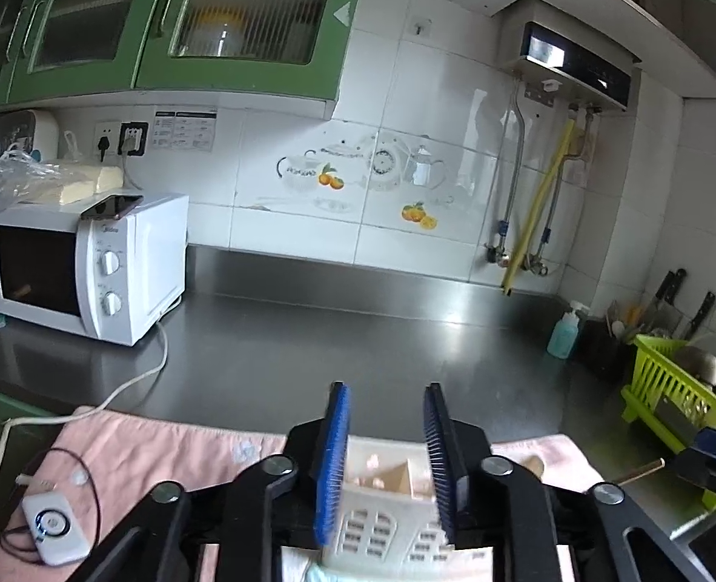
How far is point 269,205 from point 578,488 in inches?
35.09

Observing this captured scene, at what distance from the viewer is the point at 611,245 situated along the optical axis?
86.7 centimetres

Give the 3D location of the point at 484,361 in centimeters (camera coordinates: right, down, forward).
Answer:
(30.0, 16.8, 84.1)

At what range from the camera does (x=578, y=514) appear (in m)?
0.06

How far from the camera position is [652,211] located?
842 millimetres

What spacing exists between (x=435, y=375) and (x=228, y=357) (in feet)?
1.36

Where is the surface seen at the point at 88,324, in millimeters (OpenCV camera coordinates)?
(-513, 59, 569)

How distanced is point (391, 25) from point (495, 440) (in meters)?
0.96

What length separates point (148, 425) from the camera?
0.43m

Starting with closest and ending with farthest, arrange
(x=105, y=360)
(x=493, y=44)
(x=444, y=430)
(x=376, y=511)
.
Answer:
1. (x=444, y=430)
2. (x=376, y=511)
3. (x=105, y=360)
4. (x=493, y=44)

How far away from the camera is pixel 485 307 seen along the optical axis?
1.05 metres

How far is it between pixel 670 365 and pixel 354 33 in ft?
3.42

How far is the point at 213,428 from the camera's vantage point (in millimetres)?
481

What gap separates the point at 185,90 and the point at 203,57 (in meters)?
0.06

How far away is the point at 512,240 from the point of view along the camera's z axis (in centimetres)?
99.9

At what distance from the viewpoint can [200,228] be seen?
906 mm

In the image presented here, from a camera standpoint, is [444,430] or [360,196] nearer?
[444,430]

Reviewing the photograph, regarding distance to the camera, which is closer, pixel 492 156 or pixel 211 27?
pixel 211 27

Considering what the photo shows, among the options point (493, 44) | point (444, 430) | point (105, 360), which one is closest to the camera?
point (444, 430)

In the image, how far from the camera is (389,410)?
609mm

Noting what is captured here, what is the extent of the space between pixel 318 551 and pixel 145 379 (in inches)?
15.94

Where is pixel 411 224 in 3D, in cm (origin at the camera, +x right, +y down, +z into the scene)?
(13.8, -17.6, 96.5)

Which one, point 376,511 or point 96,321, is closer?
point 376,511
